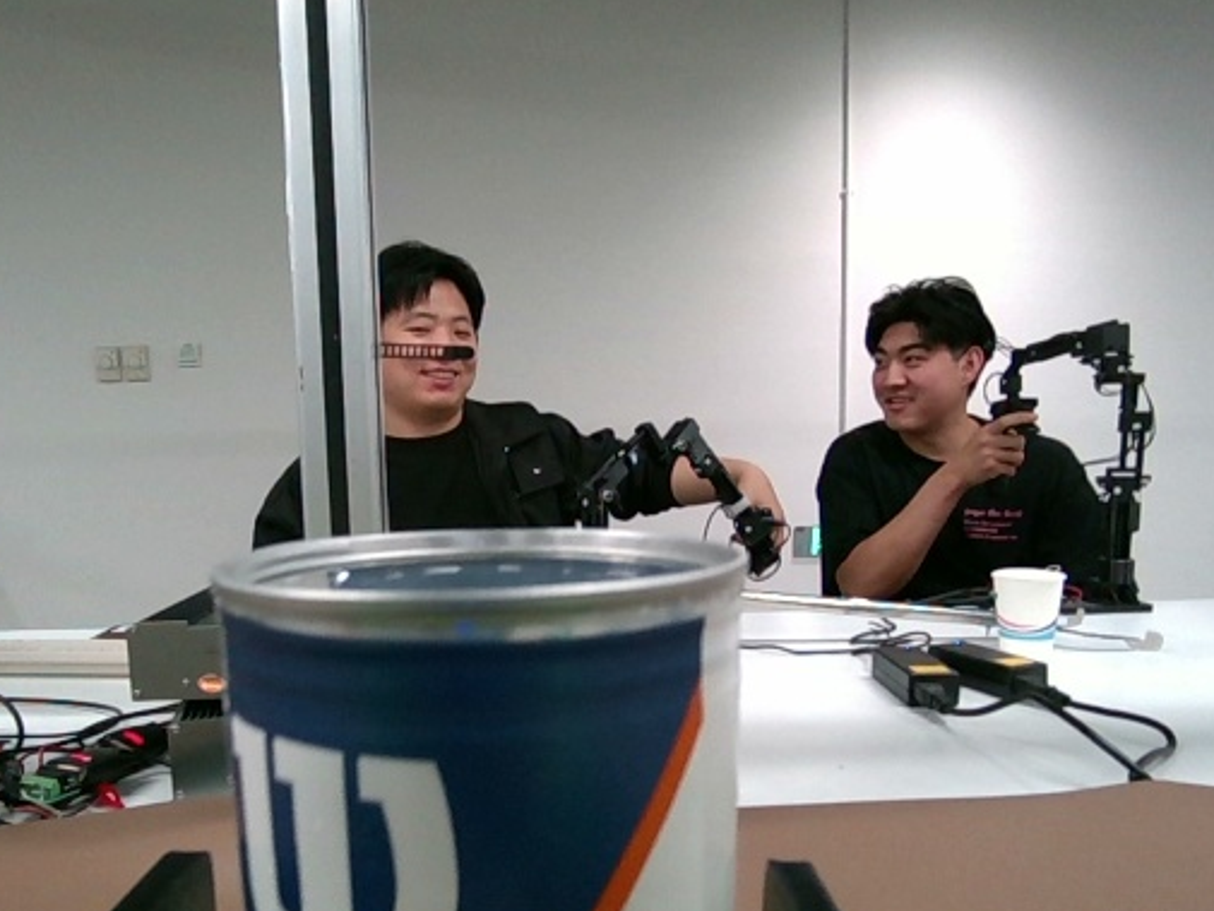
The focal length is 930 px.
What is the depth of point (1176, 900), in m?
0.445
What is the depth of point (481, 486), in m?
1.538
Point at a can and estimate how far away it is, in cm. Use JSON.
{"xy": [481, 719], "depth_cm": 10.3}
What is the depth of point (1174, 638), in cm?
103.0
